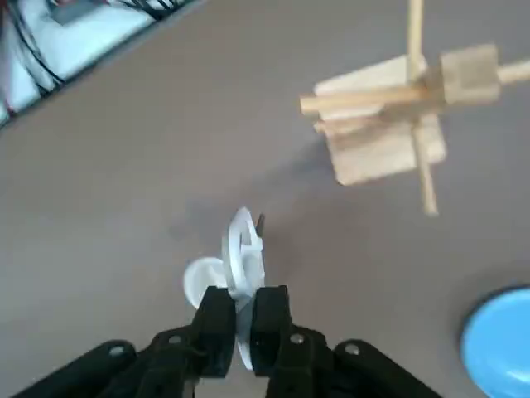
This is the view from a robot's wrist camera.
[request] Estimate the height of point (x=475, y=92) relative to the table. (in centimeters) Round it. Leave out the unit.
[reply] 33
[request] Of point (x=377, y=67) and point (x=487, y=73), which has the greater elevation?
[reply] point (x=487, y=73)
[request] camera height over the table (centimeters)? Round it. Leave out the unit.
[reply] 52
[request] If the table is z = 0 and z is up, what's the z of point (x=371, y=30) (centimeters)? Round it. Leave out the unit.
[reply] 0
